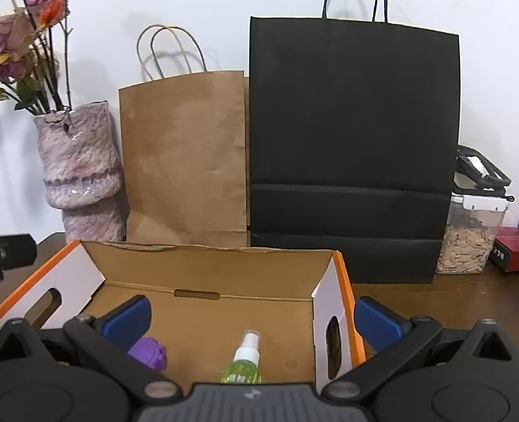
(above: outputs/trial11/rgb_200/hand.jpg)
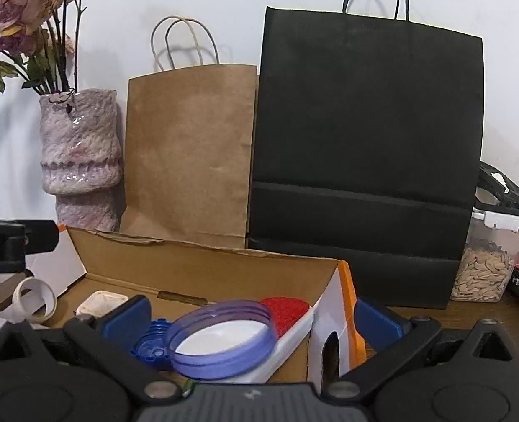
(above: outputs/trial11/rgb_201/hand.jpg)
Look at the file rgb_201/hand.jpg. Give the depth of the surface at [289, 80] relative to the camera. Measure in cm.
30.3
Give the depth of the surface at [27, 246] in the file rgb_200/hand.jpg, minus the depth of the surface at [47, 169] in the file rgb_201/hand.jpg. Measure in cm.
-22.8
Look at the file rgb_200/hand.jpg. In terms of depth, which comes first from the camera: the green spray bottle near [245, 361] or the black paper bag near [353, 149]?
green spray bottle
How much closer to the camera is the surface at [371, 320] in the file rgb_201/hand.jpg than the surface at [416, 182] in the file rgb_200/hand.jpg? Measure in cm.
21.9
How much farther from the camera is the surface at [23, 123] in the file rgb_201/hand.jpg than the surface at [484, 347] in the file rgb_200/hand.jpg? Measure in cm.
44.0
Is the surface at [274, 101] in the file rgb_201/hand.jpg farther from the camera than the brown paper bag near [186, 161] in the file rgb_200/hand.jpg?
Nope.
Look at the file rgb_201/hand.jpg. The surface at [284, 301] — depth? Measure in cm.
27.5
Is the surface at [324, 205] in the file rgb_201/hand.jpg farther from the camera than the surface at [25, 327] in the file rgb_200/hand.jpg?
Yep.
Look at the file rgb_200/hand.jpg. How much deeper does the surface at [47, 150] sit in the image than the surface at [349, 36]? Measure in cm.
6.9
